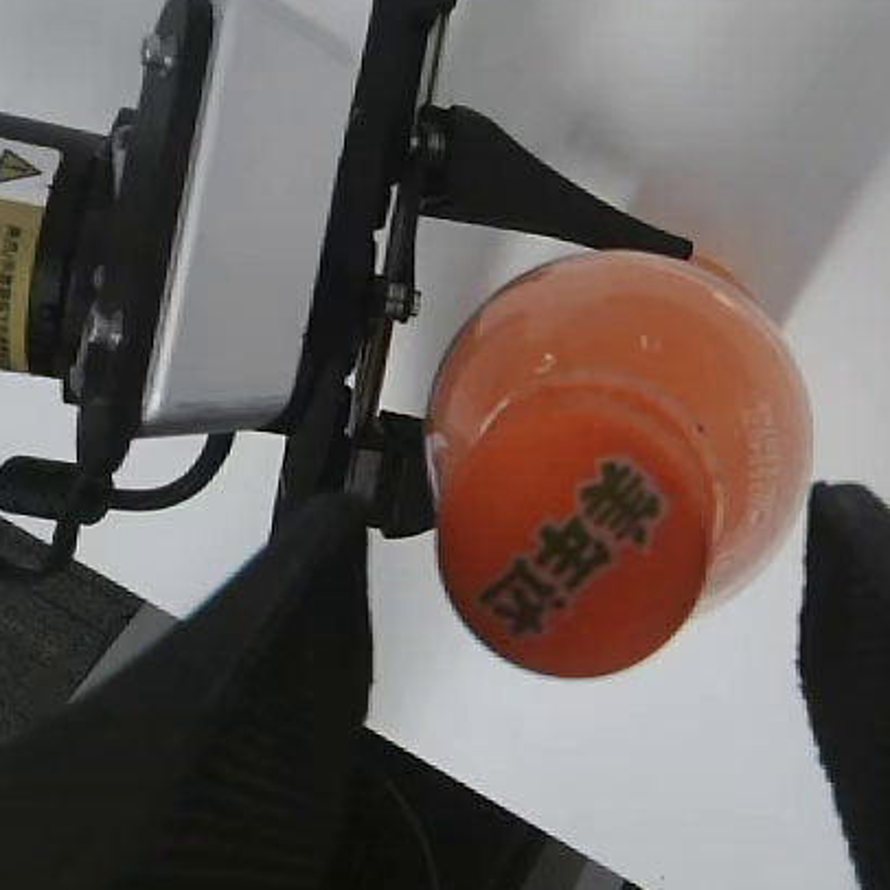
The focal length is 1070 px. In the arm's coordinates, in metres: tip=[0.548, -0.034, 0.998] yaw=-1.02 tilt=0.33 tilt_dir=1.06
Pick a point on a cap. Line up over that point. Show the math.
Cap: at (590, 540)
Going straight down, the gripper lands at: (589, 573)
Error right in the picture ≈ 0.001 m
Error up in the picture ≈ 0.008 m
Picture right, in the arm's axes = (cos(yaw), sin(yaw)) = (cos(-1.02), sin(-1.02)) = (0.523, -0.852)
Picture up, in the arm's axes = (-sin(yaw), cos(yaw)) = (0.852, 0.523)
Move = error right × picture right + error up × picture up = 0.001 × (0.523, -0.852) + 0.008 × (0.852, 0.523) = (0.007, 0.003) m
New position = tip + move = (0.548, -0.034) + (0.007, 0.003) = (0.555, -0.031) m
Length of the move = √(0.007² + 0.003²) = 0.008 m
Lined up to begin with (within 0.02 m)? 0.008 < 0.02, so yes
